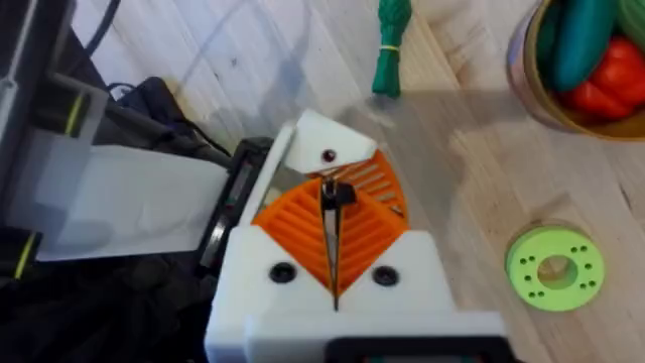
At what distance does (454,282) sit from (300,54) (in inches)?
12.01

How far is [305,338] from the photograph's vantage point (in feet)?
0.344

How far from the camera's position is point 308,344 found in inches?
4.11

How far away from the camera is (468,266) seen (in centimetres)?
40.9

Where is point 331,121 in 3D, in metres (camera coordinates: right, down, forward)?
(0.003, -0.035, 0.233)

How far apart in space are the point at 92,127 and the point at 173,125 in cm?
28.9

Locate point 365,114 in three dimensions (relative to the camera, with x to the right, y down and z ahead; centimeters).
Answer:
(4.2, -6.7, 39.9)

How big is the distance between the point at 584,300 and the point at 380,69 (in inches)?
12.30

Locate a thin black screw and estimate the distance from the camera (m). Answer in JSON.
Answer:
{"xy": [333, 197], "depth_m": 0.182}

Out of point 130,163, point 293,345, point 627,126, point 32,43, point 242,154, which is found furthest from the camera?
point 627,126

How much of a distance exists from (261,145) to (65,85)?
0.111 meters

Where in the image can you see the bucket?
(564, 91)

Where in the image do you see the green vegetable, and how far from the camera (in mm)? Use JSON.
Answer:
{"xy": [391, 40], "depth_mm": 359}

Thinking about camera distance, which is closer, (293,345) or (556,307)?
(293,345)

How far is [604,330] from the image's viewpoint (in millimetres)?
394

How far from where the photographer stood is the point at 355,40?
1.269 ft

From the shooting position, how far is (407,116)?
1.283 feet

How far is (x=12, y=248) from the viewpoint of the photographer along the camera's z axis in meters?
0.145

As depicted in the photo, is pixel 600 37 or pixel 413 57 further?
pixel 413 57

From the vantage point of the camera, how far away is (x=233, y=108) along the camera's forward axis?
42.5cm
